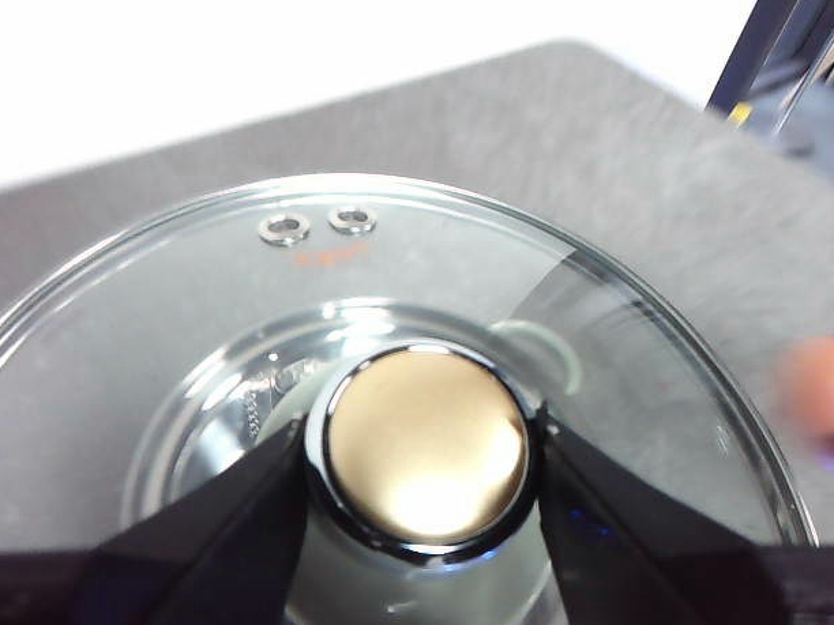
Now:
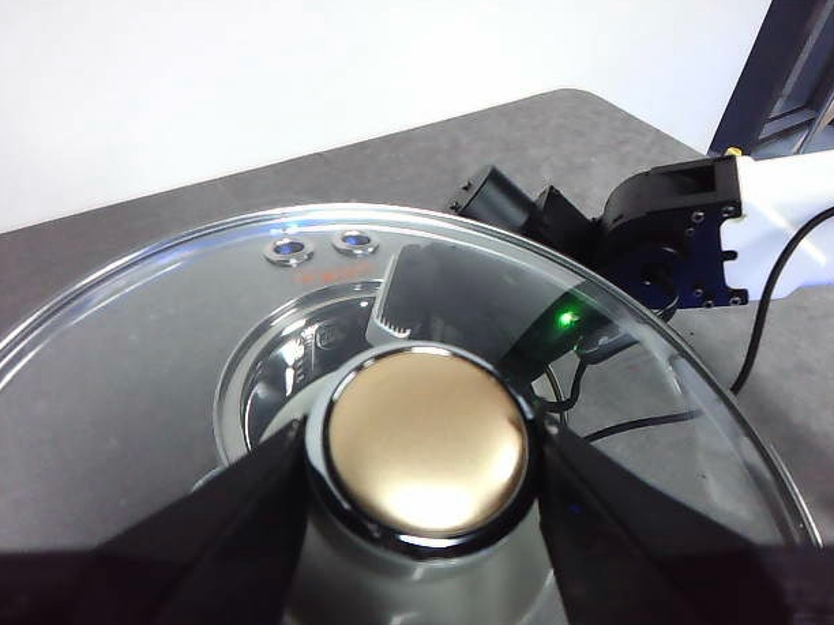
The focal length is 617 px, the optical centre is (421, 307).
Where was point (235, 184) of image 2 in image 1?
[180, 151]
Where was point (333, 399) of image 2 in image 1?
moved
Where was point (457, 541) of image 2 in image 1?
moved
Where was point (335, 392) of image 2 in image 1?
moved
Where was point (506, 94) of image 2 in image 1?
[498, 44]
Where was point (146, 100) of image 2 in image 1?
[61, 47]
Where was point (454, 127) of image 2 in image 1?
[440, 83]
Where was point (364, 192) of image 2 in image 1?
[337, 162]
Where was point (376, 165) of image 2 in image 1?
[351, 128]
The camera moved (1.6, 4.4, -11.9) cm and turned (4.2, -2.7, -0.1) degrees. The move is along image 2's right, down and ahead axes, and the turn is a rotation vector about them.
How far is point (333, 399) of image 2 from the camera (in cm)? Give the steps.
Match in image 1: it moved, so can't triangulate
Estimated depth ≈ 11.1 cm
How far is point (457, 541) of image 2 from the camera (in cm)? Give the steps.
Match in image 1: it moved, so can't triangulate
Estimated depth ≈ 9.6 cm
